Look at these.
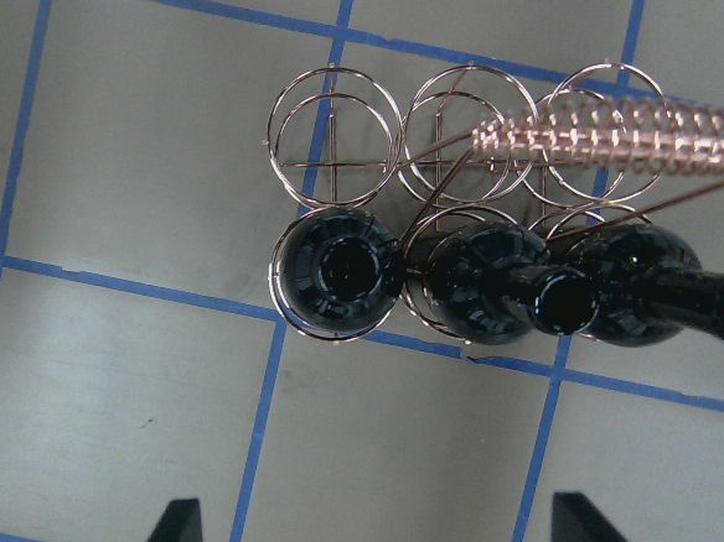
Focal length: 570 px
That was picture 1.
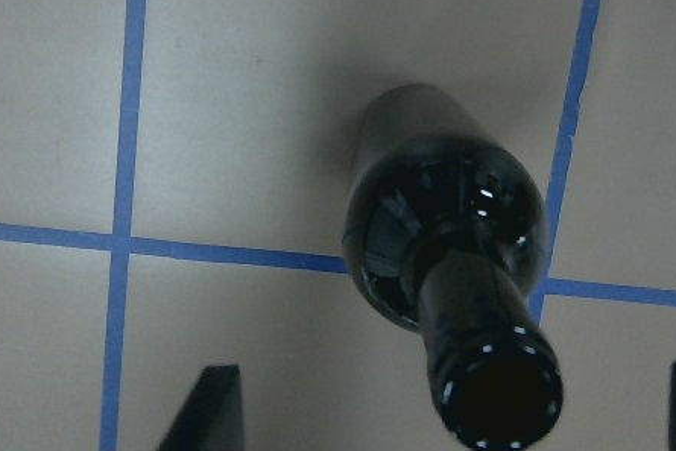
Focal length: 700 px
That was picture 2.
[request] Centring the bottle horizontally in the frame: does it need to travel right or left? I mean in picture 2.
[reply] Left.
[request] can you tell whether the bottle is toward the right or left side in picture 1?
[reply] Right.
